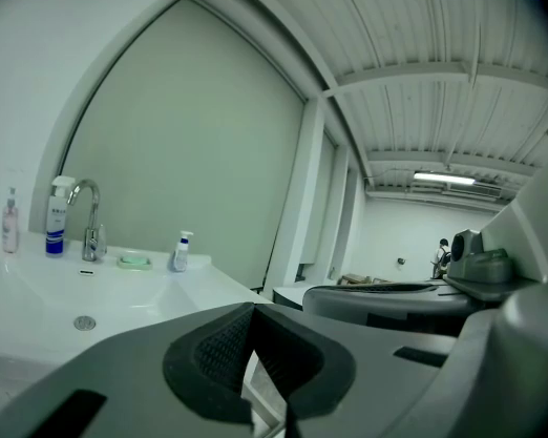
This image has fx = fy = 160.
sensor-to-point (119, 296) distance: 0.32 m
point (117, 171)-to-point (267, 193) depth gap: 0.81 m
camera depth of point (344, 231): 2.89 m
